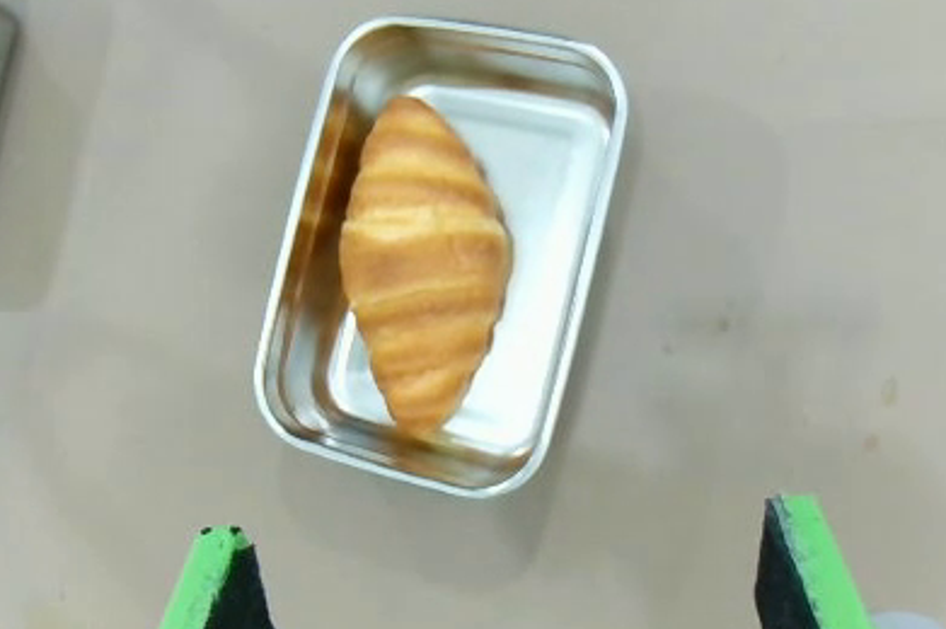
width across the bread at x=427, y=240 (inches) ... 2.8
